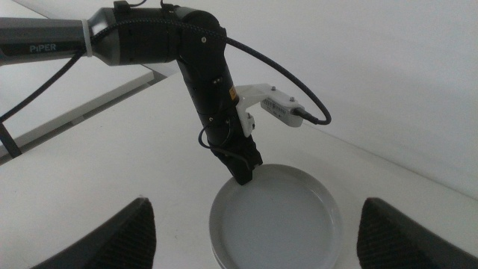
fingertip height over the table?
35.4 cm.

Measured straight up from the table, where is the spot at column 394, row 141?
4.8 cm.

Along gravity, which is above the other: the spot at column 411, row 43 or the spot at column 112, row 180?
The spot at column 411, row 43.

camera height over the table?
45.6 cm.

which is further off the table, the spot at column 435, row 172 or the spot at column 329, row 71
The spot at column 329, row 71.

